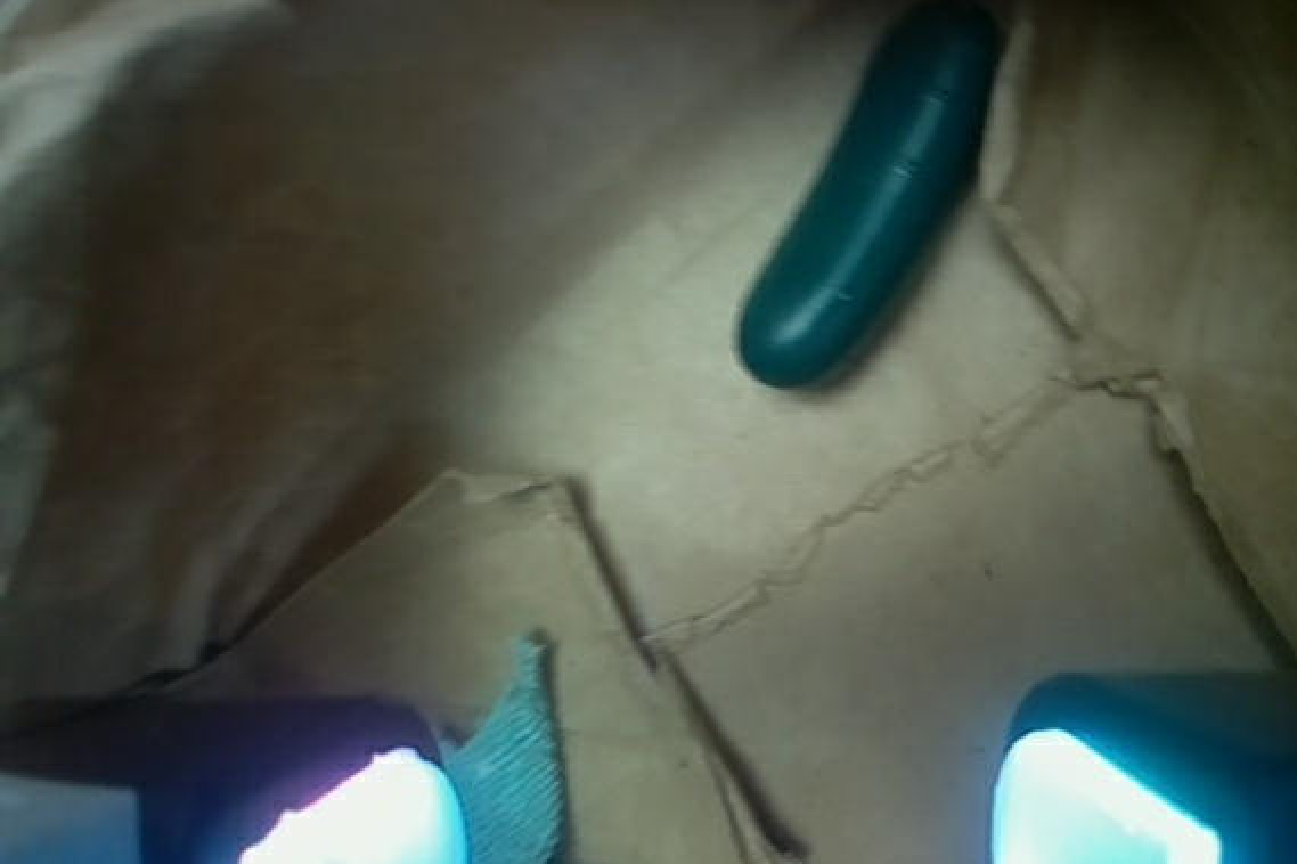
the plastic pickle @ (874, 192) max extent: 7.2 cm.
the plastic pickle @ (874, 192) grasp width: 2.3 cm.
